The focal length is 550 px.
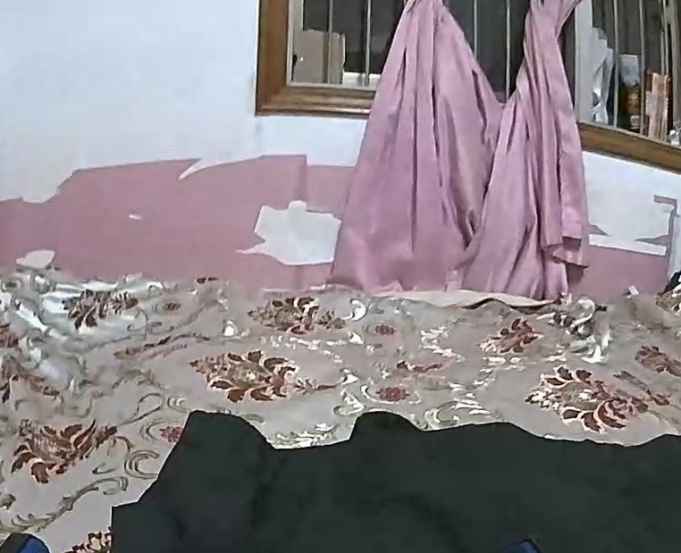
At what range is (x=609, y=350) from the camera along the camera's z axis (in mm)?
1153

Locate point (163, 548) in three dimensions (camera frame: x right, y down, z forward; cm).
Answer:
(-9.9, 15.2, 27.2)

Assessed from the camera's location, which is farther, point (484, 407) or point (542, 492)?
point (484, 407)

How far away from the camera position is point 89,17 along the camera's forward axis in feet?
4.269

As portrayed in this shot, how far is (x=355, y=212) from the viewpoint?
1.430 m

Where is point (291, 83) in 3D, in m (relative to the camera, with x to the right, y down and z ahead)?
(-0.116, -0.513, 1.394)

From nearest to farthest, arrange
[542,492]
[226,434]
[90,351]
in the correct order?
1. [542,492]
2. [226,434]
3. [90,351]

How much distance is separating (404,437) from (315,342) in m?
0.535

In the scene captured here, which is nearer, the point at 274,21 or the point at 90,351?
the point at 90,351

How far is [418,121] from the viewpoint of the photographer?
135.8 centimetres

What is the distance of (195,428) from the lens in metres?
0.373

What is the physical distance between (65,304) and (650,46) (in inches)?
72.07

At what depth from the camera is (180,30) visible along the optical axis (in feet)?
4.376

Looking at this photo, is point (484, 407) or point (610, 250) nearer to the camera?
point (484, 407)

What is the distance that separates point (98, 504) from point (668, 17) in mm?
1987

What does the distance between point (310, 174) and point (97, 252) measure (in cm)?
61.9

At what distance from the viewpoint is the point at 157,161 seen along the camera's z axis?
1400 mm

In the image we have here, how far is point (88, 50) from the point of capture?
1.320 metres

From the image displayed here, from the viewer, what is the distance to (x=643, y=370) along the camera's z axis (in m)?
1.068

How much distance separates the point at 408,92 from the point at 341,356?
31.50 inches

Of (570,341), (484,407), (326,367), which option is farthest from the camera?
(570,341)

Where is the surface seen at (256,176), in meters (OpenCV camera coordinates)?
(-0.215, -0.266, 1.425)

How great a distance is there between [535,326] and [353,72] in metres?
0.818
